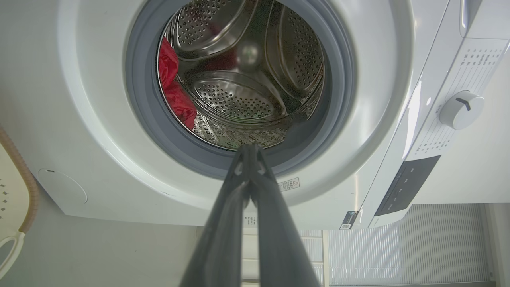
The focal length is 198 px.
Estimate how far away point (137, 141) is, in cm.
36.1
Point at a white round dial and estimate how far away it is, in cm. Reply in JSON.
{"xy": [461, 110], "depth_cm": 26.9}
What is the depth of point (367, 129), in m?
0.32
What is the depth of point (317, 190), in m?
0.39
